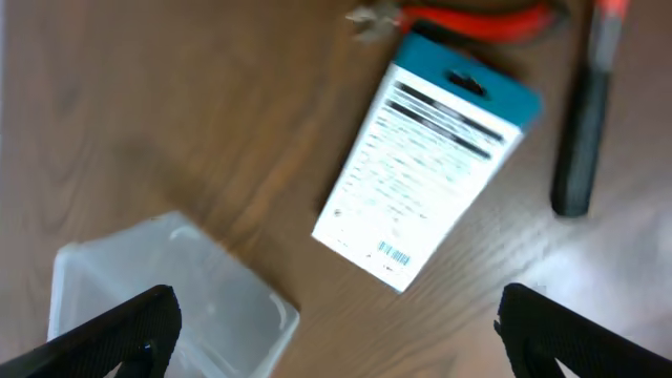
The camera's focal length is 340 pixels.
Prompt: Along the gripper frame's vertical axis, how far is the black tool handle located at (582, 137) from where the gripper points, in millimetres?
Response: Up by 23mm

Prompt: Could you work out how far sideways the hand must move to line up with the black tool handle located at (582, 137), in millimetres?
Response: Right by 127mm

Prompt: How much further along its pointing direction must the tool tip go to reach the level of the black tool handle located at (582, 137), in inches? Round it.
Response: 4in

